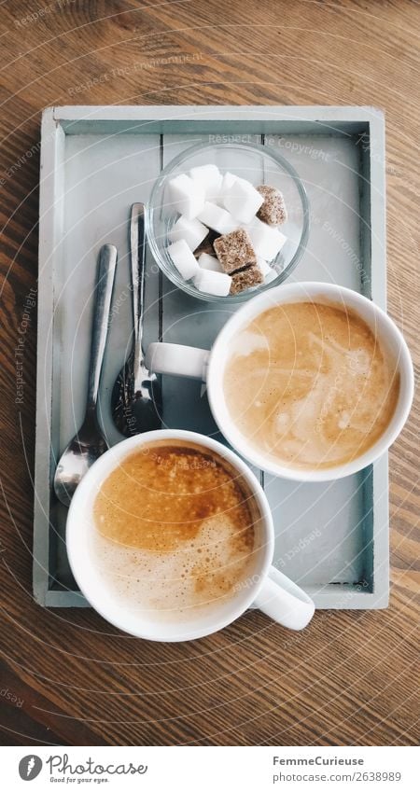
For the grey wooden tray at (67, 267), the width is 21 cm.
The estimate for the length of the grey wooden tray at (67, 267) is 31 cm.
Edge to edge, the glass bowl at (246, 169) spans 9 cm.
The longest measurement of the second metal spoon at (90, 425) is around 15 cm.
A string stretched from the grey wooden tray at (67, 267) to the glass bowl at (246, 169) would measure 12 cm.
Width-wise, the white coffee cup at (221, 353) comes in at 10 cm.
